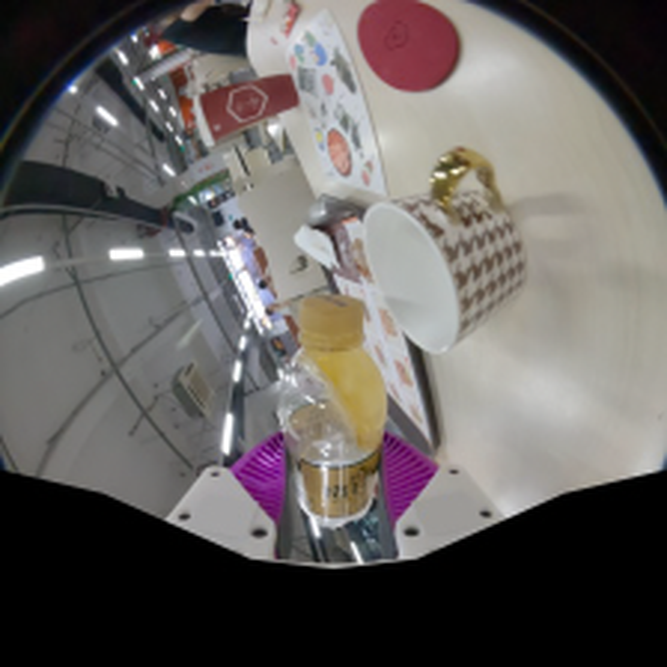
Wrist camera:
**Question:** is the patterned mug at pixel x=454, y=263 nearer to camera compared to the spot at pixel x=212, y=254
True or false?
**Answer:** true

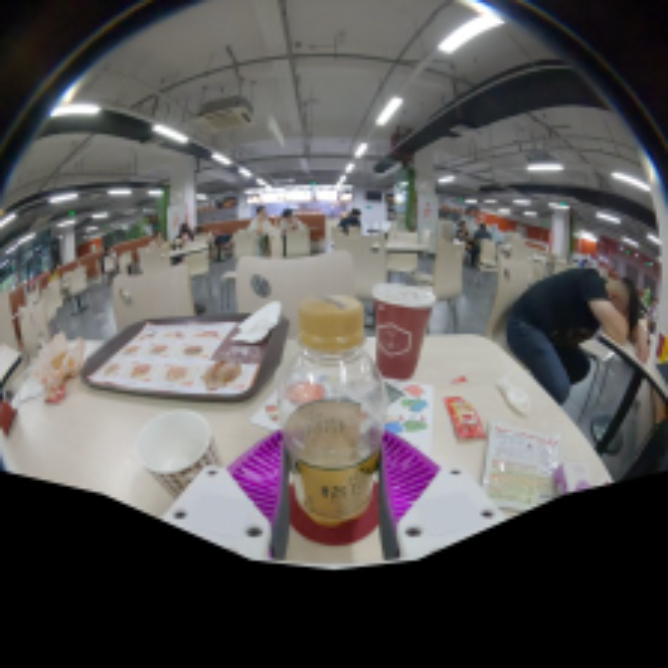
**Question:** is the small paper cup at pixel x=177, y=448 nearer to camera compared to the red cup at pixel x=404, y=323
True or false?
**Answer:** true

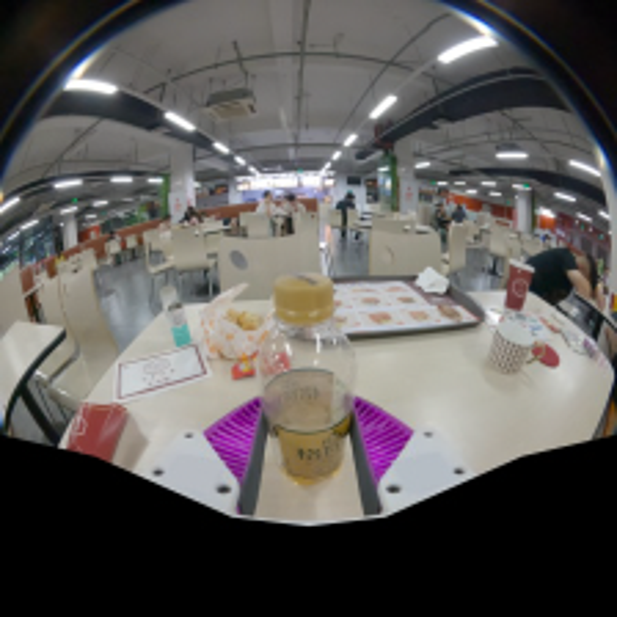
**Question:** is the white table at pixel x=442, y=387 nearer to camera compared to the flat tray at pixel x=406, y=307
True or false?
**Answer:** true

